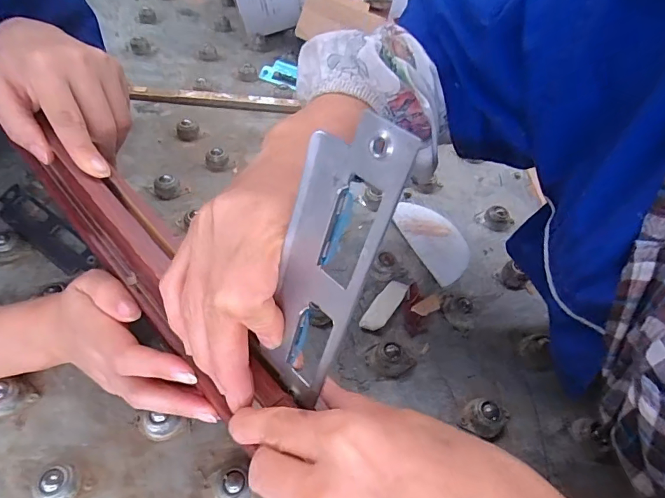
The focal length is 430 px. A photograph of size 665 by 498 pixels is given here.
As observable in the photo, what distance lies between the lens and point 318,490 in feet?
0.460

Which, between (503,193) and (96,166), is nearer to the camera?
(96,166)

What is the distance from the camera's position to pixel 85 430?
1.040 ft

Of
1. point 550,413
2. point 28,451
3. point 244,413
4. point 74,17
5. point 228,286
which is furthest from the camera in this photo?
point 74,17

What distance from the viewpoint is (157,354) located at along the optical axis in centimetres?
25.6

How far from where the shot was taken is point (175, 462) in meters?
0.308

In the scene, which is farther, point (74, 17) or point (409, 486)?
point (74, 17)

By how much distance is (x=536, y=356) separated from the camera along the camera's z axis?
1.297 feet

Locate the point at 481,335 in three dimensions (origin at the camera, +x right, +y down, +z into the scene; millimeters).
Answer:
(141, 82, 404)

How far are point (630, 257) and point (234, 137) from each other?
44.9 centimetres

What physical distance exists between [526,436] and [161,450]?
0.282m

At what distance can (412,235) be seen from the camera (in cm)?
45.9

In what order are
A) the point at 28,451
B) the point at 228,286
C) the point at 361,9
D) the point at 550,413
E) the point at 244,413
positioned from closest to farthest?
1. the point at 228,286
2. the point at 244,413
3. the point at 28,451
4. the point at 550,413
5. the point at 361,9

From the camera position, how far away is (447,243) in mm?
455

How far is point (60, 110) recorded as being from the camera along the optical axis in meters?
0.270

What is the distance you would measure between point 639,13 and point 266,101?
45.1 centimetres

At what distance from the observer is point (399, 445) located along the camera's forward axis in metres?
0.145

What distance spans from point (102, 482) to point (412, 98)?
331 millimetres

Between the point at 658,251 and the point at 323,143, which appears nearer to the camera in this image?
the point at 323,143

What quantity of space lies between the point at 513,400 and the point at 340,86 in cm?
29.1

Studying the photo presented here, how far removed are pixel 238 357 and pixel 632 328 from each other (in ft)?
0.662

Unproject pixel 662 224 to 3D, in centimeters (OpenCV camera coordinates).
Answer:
(16.1, -1.2, 20.8)

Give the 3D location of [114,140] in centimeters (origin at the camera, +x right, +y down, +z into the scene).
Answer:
(-15.6, -7.8, 30.5)
